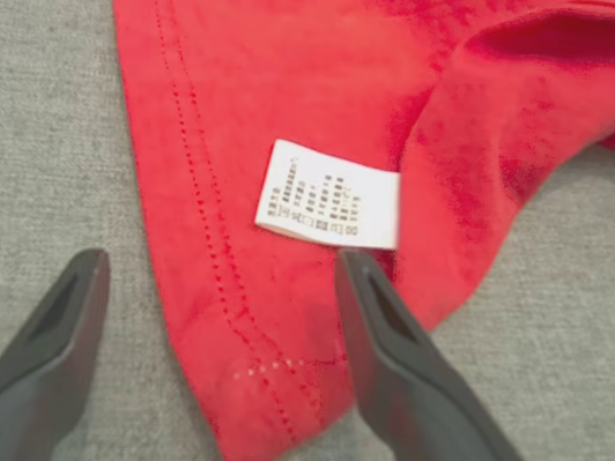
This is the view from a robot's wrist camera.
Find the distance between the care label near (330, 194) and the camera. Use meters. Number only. 0.133
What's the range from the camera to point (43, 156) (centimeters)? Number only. 11.9
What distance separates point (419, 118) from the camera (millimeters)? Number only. 156
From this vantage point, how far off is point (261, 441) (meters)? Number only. 0.097
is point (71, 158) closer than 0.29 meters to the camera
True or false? true
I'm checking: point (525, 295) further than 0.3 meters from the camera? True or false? false
